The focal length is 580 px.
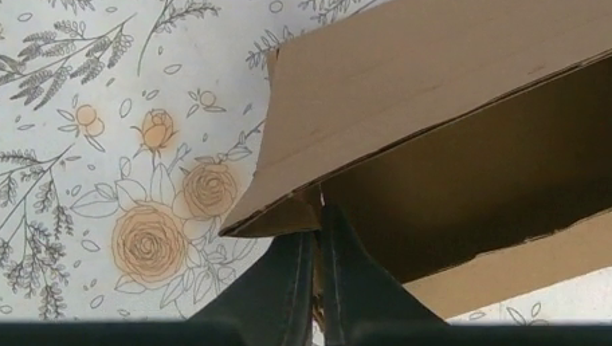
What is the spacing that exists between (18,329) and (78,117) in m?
0.279

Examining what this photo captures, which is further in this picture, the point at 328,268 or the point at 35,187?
the point at 35,187

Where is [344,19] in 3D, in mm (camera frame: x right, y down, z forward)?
(18, -72, 265)

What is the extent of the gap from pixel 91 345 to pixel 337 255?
7.6cm

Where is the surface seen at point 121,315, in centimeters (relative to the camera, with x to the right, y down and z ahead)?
(-9.1, 7.0, 29.2)

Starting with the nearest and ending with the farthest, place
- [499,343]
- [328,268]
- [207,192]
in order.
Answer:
1. [499,343]
2. [328,268]
3. [207,192]

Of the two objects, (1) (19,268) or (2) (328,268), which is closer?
(2) (328,268)

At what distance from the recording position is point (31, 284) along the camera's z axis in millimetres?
300

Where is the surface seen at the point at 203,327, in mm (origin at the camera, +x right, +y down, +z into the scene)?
(-6, 9, 35)

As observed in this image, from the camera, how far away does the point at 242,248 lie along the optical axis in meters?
0.281

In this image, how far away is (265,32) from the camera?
27.7 cm

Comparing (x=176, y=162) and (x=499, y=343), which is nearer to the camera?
(x=499, y=343)

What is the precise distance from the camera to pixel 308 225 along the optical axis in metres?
0.126

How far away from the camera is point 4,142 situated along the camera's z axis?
30.1 centimetres

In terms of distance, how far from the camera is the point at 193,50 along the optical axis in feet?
0.928

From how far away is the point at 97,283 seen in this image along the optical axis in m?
0.294

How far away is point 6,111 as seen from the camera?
0.987 ft

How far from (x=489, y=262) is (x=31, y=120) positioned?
0.241m

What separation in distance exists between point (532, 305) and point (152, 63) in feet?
0.699

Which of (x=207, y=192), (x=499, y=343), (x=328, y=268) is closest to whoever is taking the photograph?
(x=499, y=343)

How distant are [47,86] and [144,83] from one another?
0.171 ft

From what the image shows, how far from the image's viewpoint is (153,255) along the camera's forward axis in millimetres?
289

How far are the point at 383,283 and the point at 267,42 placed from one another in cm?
20.3
